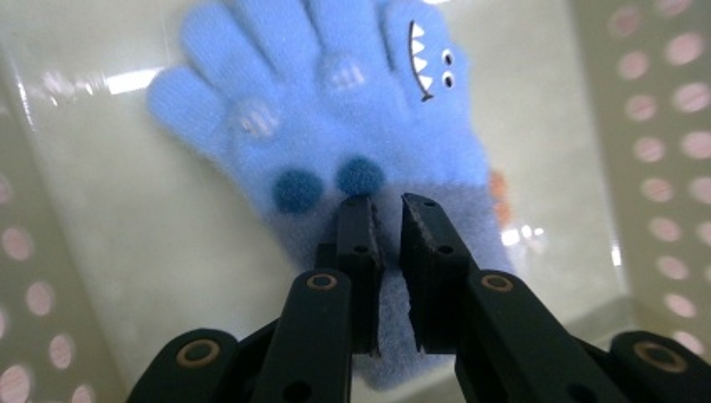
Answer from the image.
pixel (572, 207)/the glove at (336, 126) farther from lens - pixel (572, 207)
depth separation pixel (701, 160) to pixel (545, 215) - 1.3 in
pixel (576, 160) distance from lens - 5.8 in
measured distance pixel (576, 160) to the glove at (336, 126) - 4.4 in
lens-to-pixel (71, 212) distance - 4.5 in
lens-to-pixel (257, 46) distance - 3.6 in
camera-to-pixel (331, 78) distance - 3.6 in
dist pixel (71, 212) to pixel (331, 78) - 3.6 in
